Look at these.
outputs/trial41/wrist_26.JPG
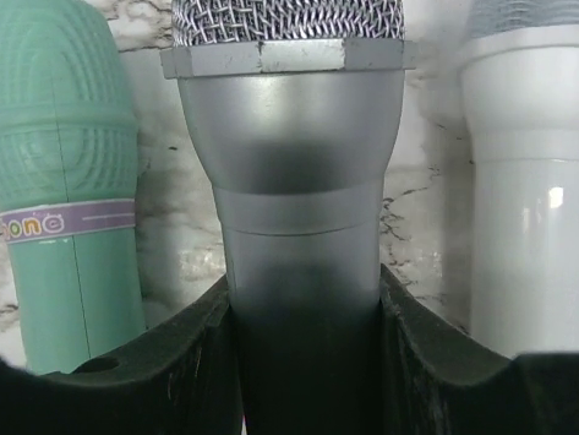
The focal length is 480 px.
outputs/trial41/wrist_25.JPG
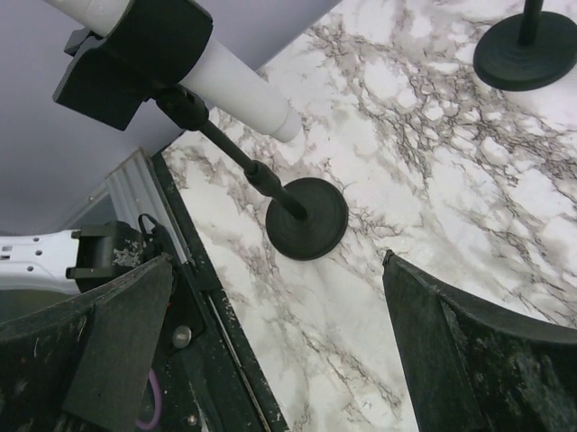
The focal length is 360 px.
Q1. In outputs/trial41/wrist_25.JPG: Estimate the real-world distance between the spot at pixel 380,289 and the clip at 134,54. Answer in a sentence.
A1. The spot at pixel 380,289 and the clip at 134,54 are 32.2 cm apart.

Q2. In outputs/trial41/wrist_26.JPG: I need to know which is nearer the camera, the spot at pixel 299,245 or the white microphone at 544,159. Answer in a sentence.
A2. The nearer to the camera, of the spot at pixel 299,245 and the white microphone at 544,159, is the spot at pixel 299,245.

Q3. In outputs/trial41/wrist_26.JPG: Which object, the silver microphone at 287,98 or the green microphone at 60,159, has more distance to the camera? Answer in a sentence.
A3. For the silver microphone at 287,98 versus the green microphone at 60,159, the deeper object is the green microphone.

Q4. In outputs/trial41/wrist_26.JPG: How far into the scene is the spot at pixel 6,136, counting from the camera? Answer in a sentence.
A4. The distance between the lens and the spot at pixel 6,136 is 13.8 cm.

